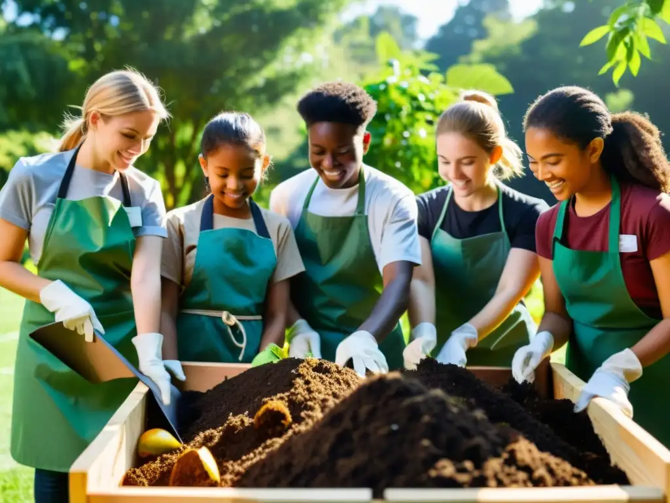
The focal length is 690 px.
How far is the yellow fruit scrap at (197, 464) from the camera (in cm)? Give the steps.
Edges: (169, 476), (220, 476)
Real size ≈ 9.4 cm
Apparent size = 220 − 169 = 51 px
Depth = focal length × real size / apparent size = 690 × 9.4 / 51 = 127.2 cm
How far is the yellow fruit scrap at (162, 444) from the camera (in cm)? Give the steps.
Edges: (137, 453), (180, 442)
Real size ≈ 9.6 cm
Apparent size = √((180 − 137)² + (453 − 442)²) = 44 px
Depth = focal length × real size / apparent size = 690 × 9.6 / 44 = 150.5 cm
